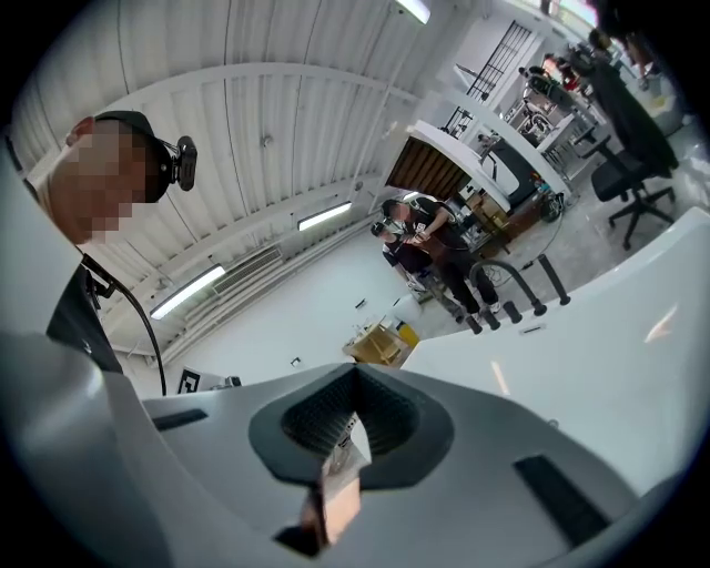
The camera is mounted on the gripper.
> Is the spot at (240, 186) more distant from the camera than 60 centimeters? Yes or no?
yes
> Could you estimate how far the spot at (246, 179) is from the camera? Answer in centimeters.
around 145.2 centimeters
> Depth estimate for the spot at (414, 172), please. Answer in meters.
around 3.304 meters
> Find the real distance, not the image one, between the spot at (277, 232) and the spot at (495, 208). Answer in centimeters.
around 359.3 centimeters
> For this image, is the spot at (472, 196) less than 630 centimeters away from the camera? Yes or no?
yes
